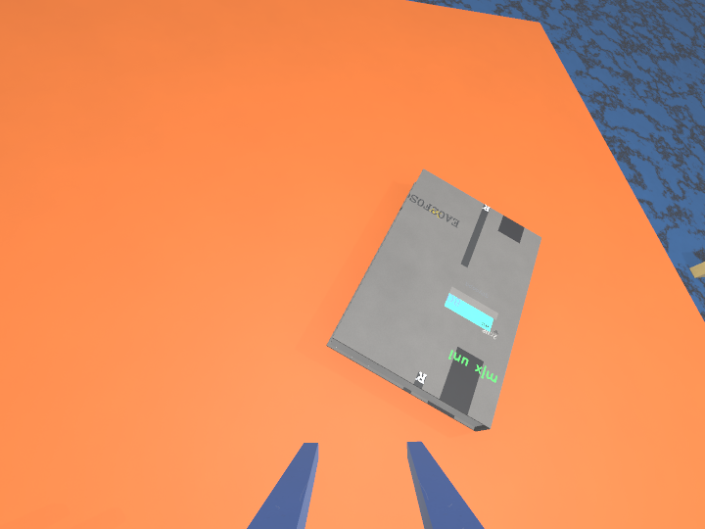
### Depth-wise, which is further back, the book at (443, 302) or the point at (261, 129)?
The point at (261, 129).

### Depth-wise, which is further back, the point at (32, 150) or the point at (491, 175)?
The point at (491, 175).

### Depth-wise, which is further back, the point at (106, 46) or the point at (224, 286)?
The point at (106, 46).

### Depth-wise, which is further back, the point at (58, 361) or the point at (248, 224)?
The point at (248, 224).

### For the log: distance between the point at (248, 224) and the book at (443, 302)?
6.0 inches.

